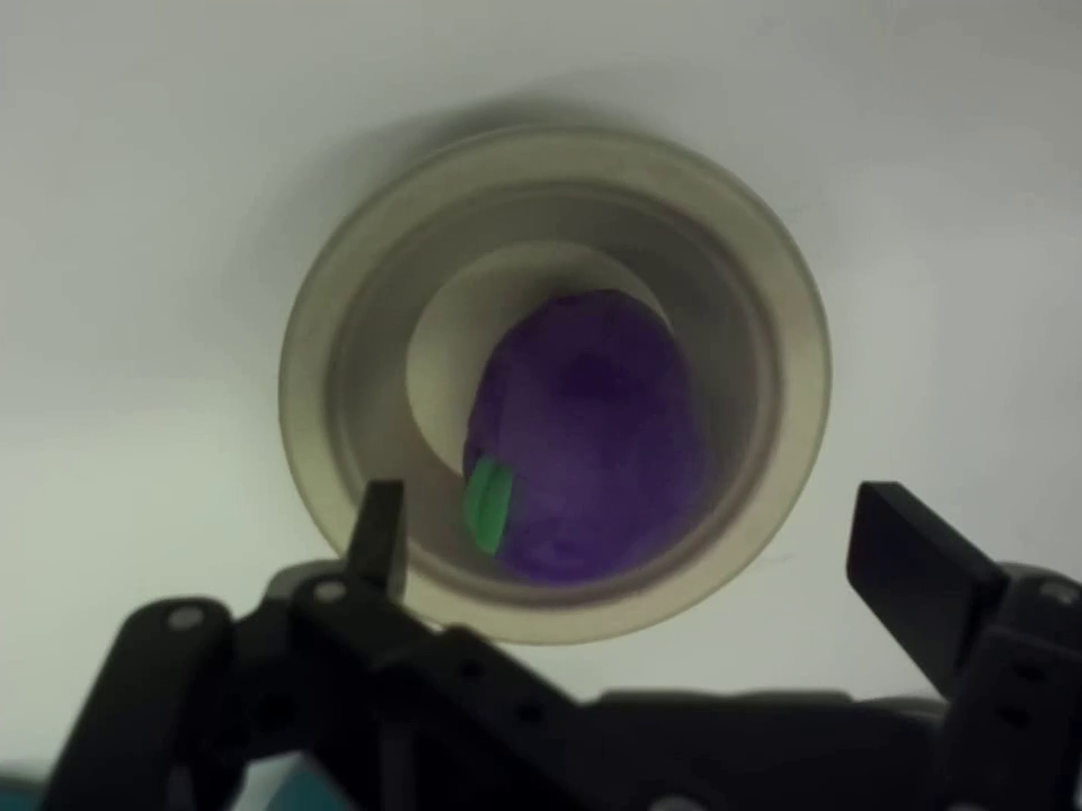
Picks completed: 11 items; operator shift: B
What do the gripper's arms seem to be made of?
They seem to be made of hard black plastic, with metal screws.

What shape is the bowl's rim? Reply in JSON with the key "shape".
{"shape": "round"}

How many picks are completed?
11 items have been picked so far.

For the tan bowl located at column 800, row 384, is its width over 30 cm? Yes or no?
No.

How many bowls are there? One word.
One

